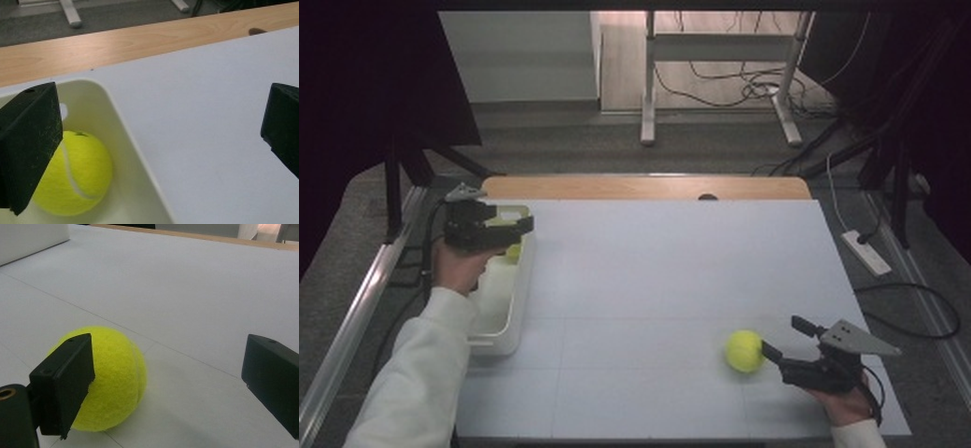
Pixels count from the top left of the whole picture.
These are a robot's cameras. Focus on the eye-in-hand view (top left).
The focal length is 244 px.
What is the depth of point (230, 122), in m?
0.30
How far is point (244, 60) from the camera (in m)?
0.38
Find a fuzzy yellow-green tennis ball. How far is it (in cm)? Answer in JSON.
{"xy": [74, 172], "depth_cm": 16.8}
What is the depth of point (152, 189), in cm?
14.4
